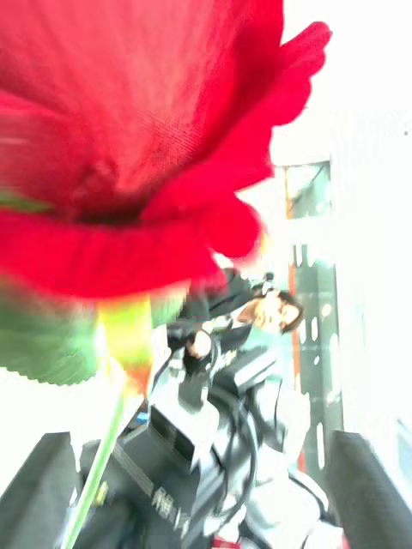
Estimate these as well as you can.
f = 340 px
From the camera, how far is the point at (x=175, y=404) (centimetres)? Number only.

22.8

